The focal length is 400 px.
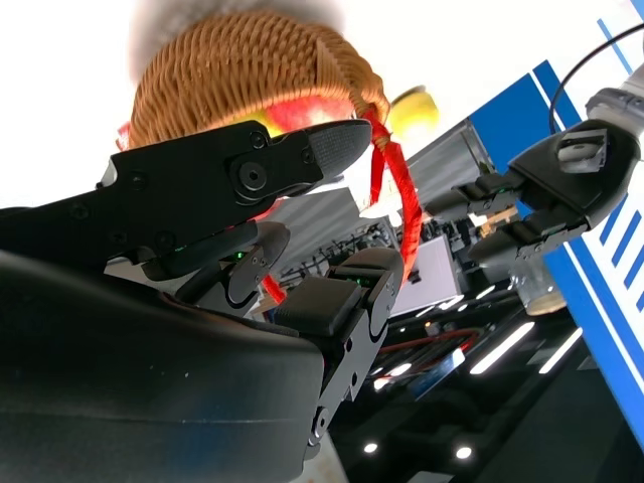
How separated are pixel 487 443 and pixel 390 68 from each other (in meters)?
4.03

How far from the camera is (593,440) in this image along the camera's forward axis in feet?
10.40

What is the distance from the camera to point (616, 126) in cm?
32.7

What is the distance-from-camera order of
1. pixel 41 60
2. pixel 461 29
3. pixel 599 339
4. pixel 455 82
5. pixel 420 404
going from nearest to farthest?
1. pixel 41 60
2. pixel 461 29
3. pixel 455 82
4. pixel 599 339
5. pixel 420 404

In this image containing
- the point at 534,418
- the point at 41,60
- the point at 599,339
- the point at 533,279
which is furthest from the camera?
the point at 534,418

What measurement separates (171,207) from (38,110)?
0.879 ft

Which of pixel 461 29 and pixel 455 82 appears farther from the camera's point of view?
pixel 455 82

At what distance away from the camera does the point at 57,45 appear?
0.758 ft

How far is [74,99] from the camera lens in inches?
10.87

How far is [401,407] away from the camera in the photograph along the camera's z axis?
4.71 meters

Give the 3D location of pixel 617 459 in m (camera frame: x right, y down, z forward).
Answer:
(2.190, 1.610, 2.939)

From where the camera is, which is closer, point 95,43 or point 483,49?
point 95,43

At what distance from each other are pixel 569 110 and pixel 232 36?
1.10 meters

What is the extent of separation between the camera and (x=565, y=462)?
10.137 feet

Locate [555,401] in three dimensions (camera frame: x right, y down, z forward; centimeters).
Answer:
(220.2, 150.3, 374.0)

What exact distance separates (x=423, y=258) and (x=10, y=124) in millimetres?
1664

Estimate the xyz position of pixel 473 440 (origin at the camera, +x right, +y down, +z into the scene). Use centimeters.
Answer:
(141.3, 186.4, 374.3)

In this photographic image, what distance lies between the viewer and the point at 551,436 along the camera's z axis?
338.9 centimetres

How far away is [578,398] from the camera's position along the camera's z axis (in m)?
3.65

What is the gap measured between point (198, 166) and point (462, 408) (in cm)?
478.6

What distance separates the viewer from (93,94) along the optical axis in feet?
0.92

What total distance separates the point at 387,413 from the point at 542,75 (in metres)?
4.40
